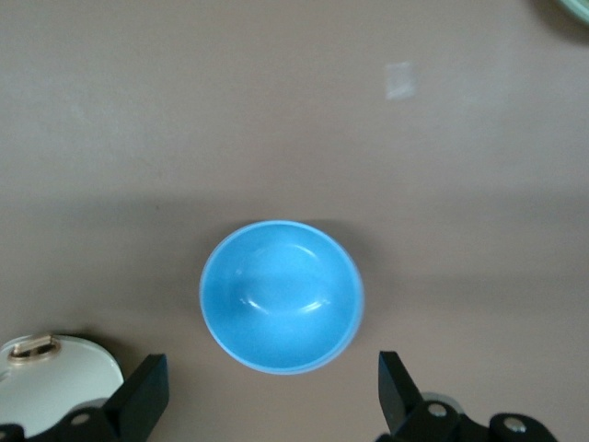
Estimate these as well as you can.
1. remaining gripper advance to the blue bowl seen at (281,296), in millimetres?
182 mm
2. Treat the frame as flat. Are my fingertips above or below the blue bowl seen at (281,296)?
below
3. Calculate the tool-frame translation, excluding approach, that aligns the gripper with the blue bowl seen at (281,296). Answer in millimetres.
6 mm left, 23 mm down
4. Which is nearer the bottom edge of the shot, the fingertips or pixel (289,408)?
pixel (289,408)
